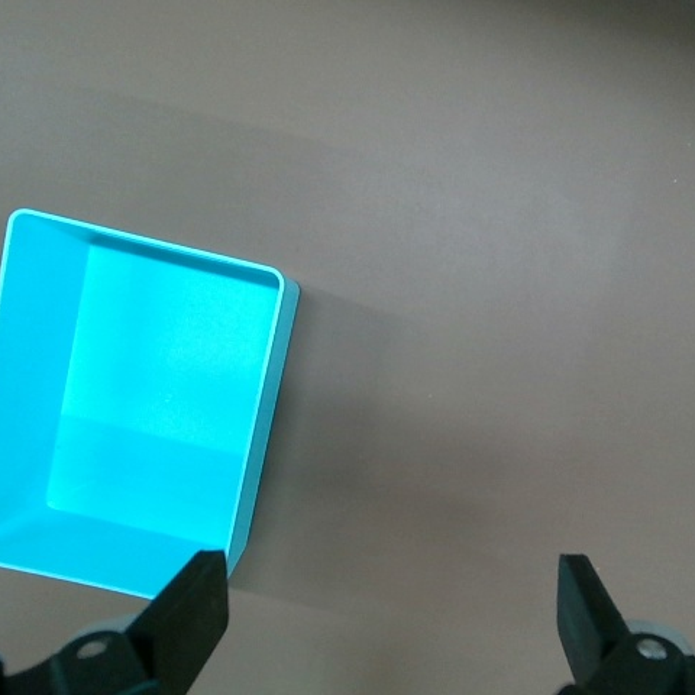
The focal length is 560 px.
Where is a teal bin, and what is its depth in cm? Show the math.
Position in the image: (133, 365)
Opposite edges: (85, 583), (157, 241)
Apparent size = √((157 − 85)² + (583 − 241)²) = 349 px
Actual size ≈ 33.7 cm
Depth = focal length × actual size ÷ apparent size = 560 × 33.7 ÷ 349 = 54.1 cm
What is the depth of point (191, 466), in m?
0.601
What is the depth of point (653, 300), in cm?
58.7
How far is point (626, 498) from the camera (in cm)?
60.9
